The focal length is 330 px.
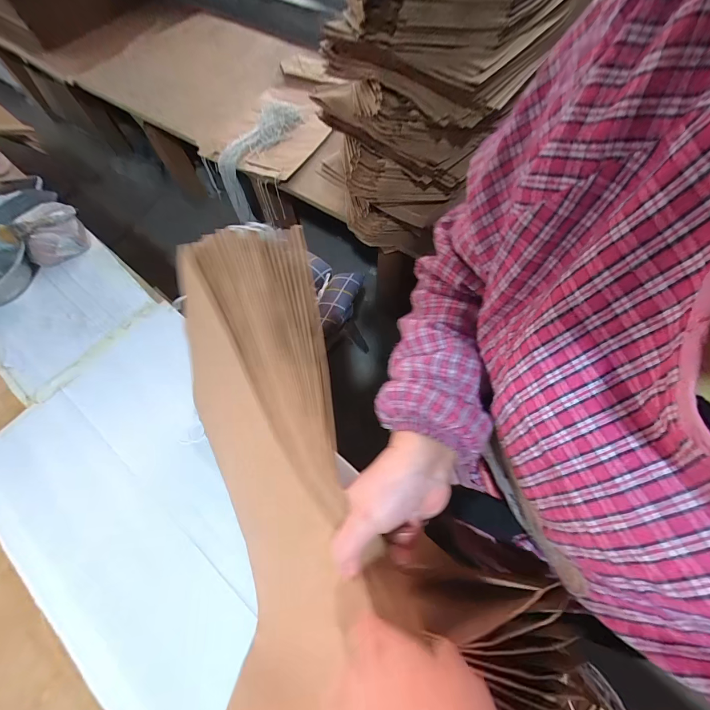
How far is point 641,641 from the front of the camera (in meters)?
0.17

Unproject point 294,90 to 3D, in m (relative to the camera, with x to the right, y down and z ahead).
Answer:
(-0.229, -1.009, 1.308)

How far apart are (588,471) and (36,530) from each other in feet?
2.79

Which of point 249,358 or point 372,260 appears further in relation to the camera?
point 372,260

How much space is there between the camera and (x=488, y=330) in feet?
0.83

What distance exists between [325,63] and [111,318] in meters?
0.79

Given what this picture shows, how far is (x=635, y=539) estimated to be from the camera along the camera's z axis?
0.488 ft

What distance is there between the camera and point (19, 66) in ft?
6.01

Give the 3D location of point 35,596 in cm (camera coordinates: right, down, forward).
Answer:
(-53.5, 40.7, 55.3)

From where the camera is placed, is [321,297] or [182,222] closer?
[321,297]

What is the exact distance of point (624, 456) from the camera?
0.516ft

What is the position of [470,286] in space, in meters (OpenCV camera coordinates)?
(0.098, -0.057, 0.281)

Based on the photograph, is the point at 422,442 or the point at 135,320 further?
the point at 135,320

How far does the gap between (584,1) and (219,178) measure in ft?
3.82

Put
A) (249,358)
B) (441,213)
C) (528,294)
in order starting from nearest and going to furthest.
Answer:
(528,294), (249,358), (441,213)

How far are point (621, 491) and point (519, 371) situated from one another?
0.246 ft

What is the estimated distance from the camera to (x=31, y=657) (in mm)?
513

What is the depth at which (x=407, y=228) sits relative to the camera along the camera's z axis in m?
0.97

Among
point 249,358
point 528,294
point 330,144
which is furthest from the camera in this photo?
point 330,144

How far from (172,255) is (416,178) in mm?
1228

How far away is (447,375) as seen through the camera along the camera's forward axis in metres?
0.26

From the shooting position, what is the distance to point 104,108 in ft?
5.76

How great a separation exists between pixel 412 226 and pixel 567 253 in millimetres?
839
